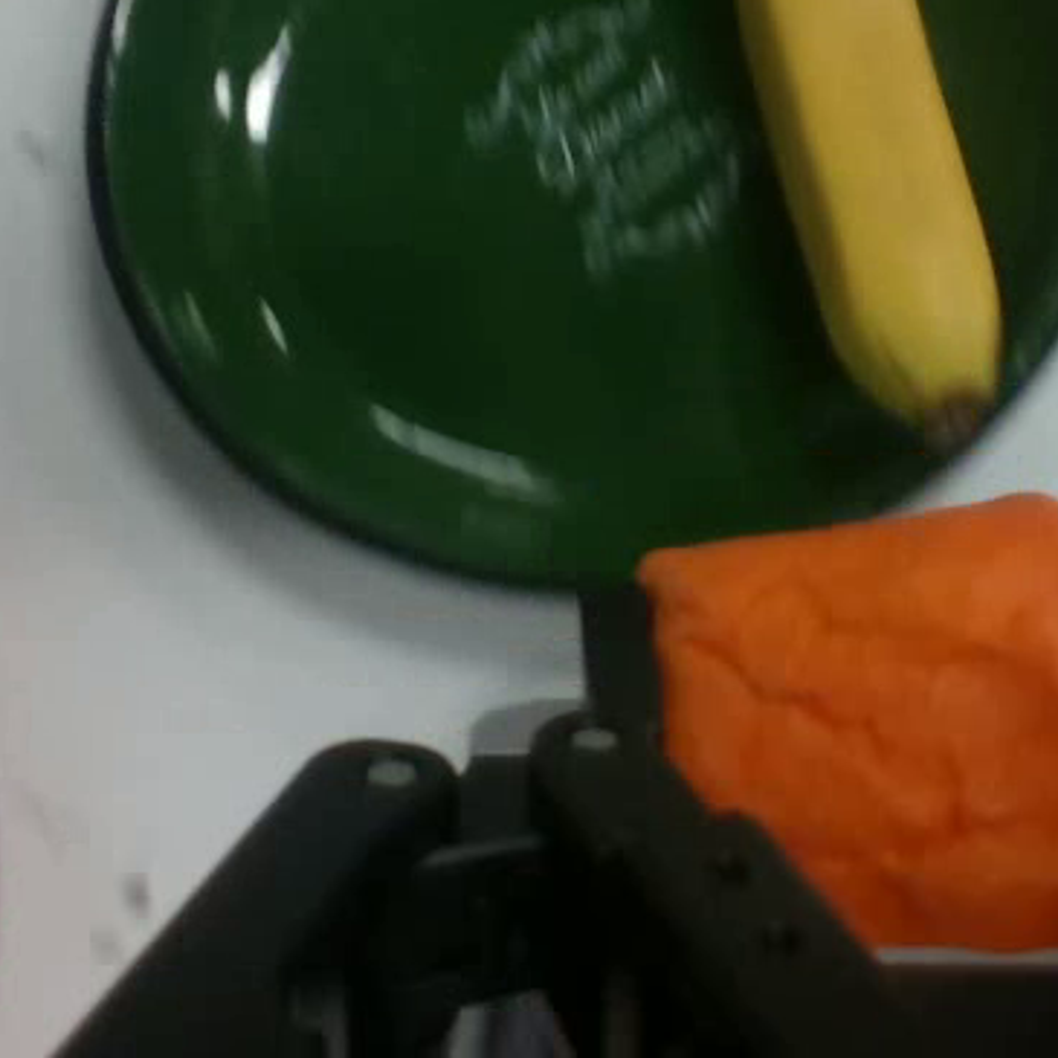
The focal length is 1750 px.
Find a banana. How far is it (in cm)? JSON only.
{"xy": [865, 152], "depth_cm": 35.9}
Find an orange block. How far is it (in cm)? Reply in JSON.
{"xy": [917, 824], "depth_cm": 14.7}
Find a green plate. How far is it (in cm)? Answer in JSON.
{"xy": [442, 215], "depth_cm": 39.8}
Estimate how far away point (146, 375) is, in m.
0.393
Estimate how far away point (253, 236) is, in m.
0.394
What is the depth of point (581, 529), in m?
0.370
